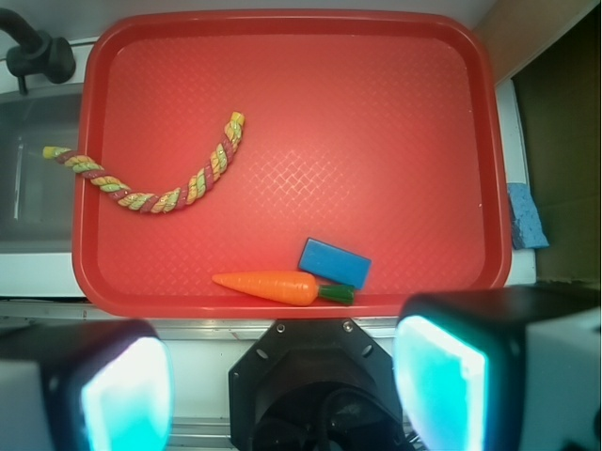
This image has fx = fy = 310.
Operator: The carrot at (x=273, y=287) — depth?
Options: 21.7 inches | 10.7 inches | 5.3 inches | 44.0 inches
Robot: 10.7 inches
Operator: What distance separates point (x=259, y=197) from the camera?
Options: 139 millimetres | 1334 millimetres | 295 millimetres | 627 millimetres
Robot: 295 millimetres
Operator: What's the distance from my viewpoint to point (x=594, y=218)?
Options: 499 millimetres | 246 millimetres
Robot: 246 millimetres
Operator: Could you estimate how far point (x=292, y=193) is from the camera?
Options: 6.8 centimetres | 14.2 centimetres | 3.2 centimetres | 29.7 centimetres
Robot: 29.7 centimetres
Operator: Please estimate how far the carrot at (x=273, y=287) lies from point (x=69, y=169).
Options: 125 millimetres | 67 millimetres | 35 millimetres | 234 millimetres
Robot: 234 millimetres
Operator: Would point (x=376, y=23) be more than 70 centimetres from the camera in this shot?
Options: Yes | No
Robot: No
